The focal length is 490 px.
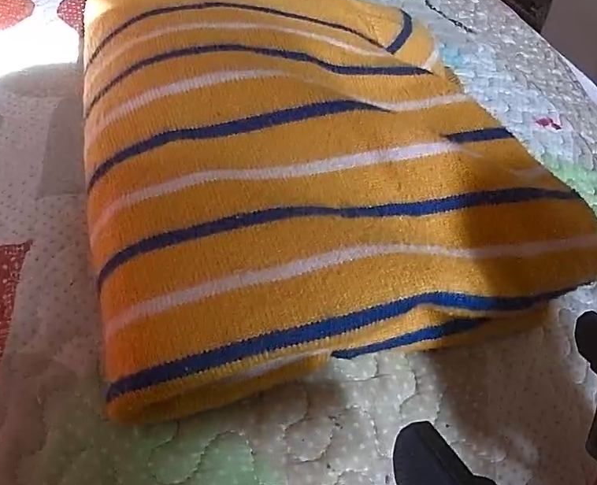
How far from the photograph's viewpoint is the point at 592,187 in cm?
31.0

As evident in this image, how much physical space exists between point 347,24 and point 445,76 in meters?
0.065

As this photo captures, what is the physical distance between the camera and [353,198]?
17.8cm

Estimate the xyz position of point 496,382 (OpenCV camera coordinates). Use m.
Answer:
(0.089, 0.057, 0.193)

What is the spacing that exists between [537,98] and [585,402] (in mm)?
269

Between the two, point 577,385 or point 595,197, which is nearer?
point 577,385

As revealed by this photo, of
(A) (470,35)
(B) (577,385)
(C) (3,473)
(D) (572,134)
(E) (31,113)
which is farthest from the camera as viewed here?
(A) (470,35)

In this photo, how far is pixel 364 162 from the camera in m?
0.181

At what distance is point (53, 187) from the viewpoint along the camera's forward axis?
0.218 m

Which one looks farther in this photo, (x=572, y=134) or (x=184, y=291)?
(x=572, y=134)

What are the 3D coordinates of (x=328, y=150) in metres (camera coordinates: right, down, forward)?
(0.012, -0.034, 0.180)

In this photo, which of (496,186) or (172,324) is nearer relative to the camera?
(172,324)

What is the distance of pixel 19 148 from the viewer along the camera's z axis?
23.5cm

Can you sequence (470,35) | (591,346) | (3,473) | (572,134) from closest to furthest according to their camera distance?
(3,473) < (591,346) < (572,134) < (470,35)

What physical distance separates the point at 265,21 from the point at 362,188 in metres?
0.098

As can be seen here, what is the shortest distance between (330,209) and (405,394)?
7.8cm

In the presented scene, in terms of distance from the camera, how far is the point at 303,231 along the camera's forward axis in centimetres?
15.7

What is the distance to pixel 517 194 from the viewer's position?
17.8 centimetres

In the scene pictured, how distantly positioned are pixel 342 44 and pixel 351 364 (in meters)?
0.150

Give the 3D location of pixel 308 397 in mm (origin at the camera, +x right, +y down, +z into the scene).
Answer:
(5, 56, 172)

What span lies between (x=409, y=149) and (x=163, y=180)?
0.300ft

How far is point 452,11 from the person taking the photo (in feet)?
1.487

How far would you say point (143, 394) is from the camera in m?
0.131
